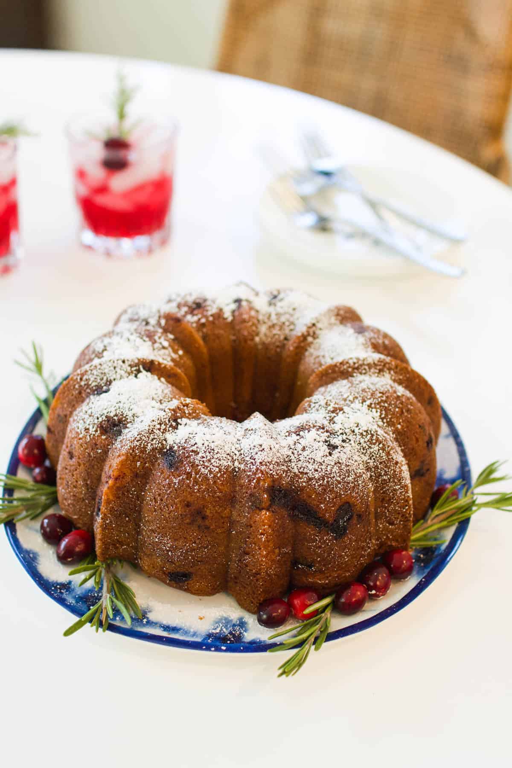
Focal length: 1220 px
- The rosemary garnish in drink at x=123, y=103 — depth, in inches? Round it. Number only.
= 38
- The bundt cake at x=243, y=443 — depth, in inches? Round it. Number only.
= 28
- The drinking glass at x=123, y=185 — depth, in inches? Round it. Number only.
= 38
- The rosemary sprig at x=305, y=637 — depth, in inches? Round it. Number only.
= 26
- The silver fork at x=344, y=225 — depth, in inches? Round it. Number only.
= 41
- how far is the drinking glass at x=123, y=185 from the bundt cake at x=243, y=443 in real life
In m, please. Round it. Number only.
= 0.35
